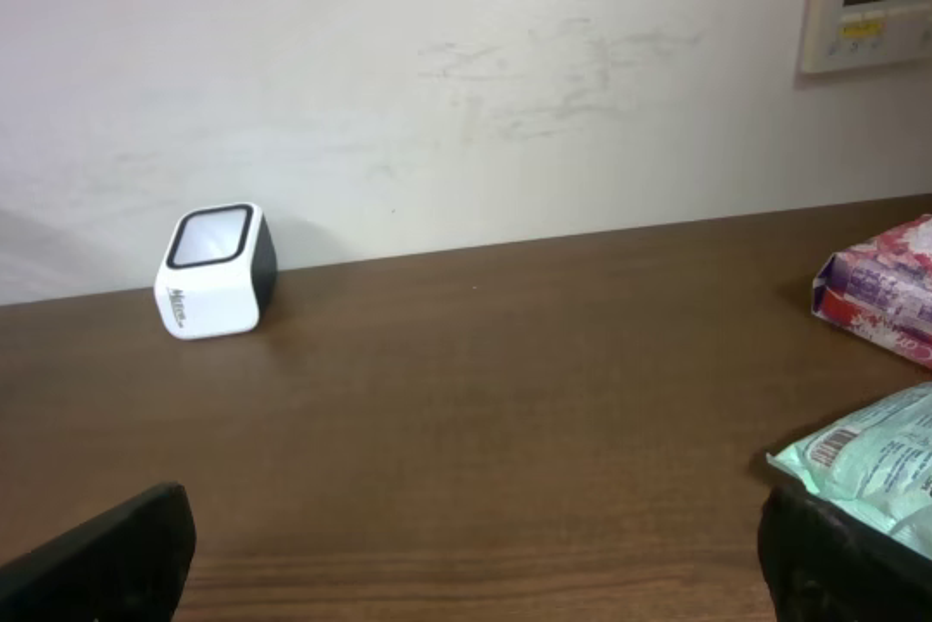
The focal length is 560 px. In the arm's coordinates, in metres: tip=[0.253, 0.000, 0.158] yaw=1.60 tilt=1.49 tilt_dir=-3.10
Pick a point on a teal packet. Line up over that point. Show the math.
Teal packet: pixel (896, 460)
Where the gripper would land: below the picture
Offset right in the picture ~ 0.178 m
Offset up in the picture ~ 0.121 m
Picture right, in the arm's axes = (cos(yaw), sin(yaw)) = (cos(1.60), sin(1.60)) = (-0.029, 1.000)
Picture up, in the arm's axes = (-sin(yaw), cos(yaw)) = (-1.000, -0.029)
Move = offset right * picture right + offset up * picture up = 0.178 * (-0.029, 1.000) + 0.121 * (-1.000, -0.029) = (-0.126, 0.174) m
New position = tip + move = (0.253, 0.000) + (-0.126, 0.174) = (0.127, 0.174) m
Distance to move = sqrt((-0.126)**2 + 0.174**2) = 0.215 m
Lined up before the move (within 0.02 m)? 0.215 >= 0.02, so no
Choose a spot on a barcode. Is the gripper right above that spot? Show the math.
Barcode: pixel (843, 434)
Where the gripper would land: below the picture
Offset right in the picture ~ 0.169 m
Offset up in the picture ~ 0.147 m
Picture right, in the arm's axes = (cos(yaw), sin(yaw)) = (cos(1.60), sin(1.60)) = (-0.029, 1.000)
Picture up, in the arm's axes = (-sin(yaw), cos(yaw)) = (-1.000, -0.029)
Move = offset right * picture right + offset up * picture up = 0.169 * (-0.029, 1.000) + 0.147 * (-1.000, -0.029) = (-0.152, 0.165) m
New position = tip + move = (0.253, 0.000) + (-0.152, 0.165) = (0.101, 0.165) m
Distance to move = sqrt((-0.152)**2 + 0.165**2) = 0.224 m
Lined up (within 0.02 m)? 0.224 >= 0.02, so no
